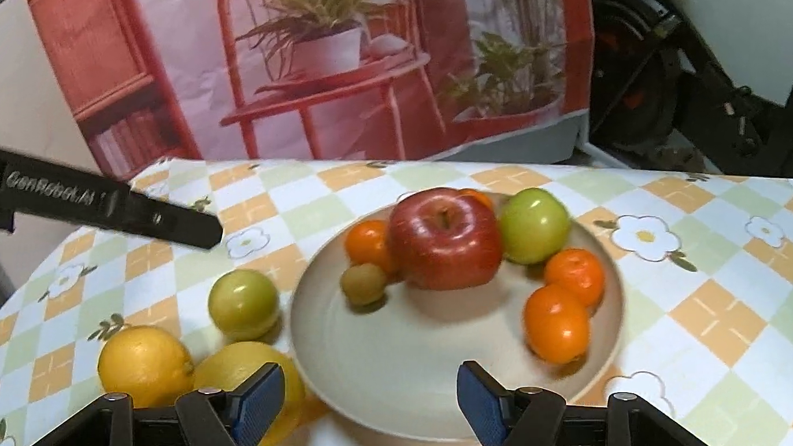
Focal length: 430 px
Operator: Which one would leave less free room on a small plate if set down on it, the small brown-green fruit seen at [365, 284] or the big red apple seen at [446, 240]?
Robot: the big red apple
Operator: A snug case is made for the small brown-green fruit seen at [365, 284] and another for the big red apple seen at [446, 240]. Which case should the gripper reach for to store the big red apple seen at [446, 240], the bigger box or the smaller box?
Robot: the bigger box
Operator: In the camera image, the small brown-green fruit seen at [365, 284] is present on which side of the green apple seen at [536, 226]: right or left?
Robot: left
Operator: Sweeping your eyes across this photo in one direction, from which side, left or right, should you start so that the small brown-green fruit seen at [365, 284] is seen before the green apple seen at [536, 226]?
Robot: left
